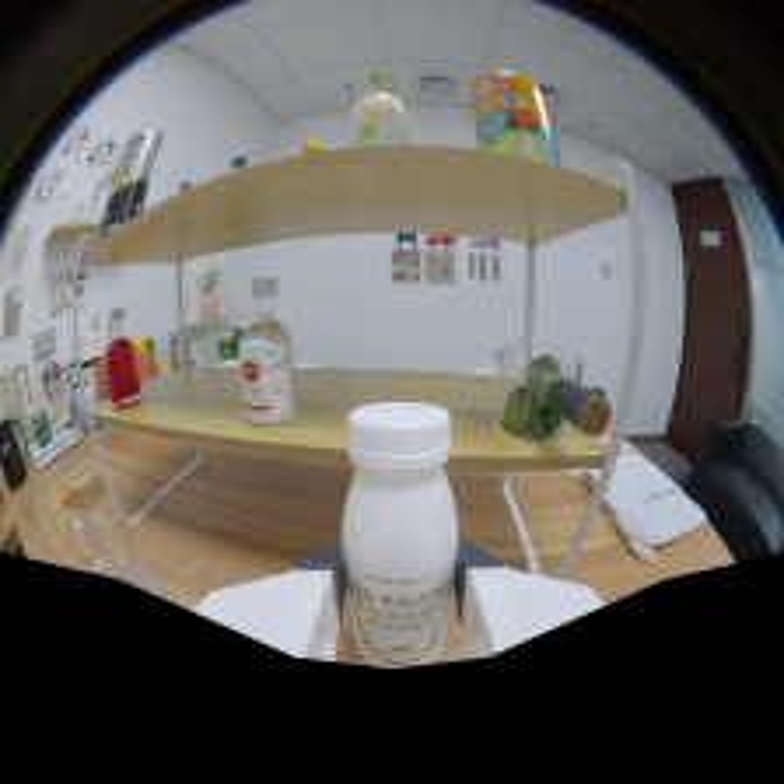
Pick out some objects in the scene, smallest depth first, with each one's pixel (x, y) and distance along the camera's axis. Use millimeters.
wooden two-tier shelf: [428, 190]; 169 mm
glass pitcher: [526, 411]; 174 mm
clear glass bottle: [267, 348]; 178 mm
clear glass bottle: [180, 337]; 367 mm

